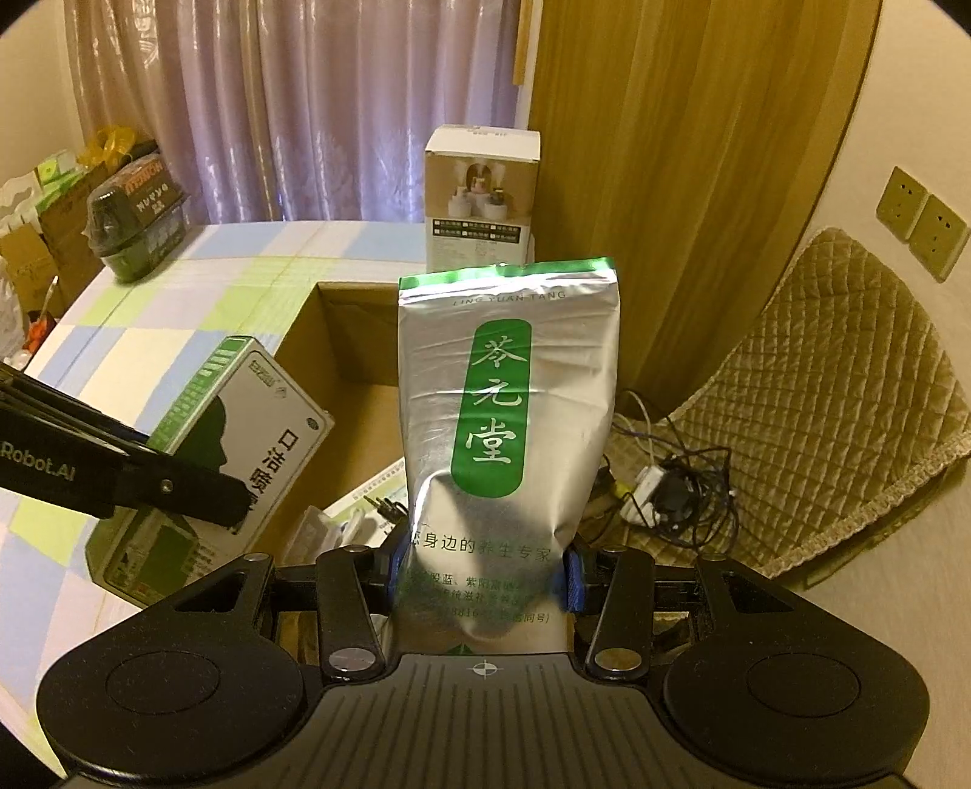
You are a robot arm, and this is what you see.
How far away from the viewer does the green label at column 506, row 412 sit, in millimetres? approx. 114 millimetres
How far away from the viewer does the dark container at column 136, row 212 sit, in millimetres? approx. 491 millimetres
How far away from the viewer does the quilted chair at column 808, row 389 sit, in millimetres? approx. 517 millimetres
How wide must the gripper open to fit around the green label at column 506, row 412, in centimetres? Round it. approx. 2 centimetres
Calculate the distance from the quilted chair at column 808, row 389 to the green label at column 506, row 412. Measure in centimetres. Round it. approx. 60 centimetres
